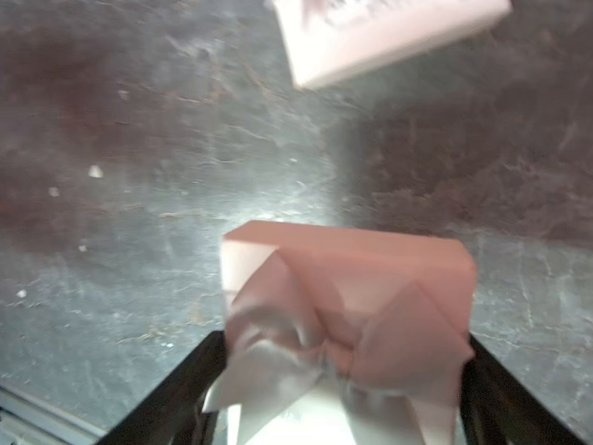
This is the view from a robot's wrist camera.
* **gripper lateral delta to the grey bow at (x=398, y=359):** 0.016 m to the right
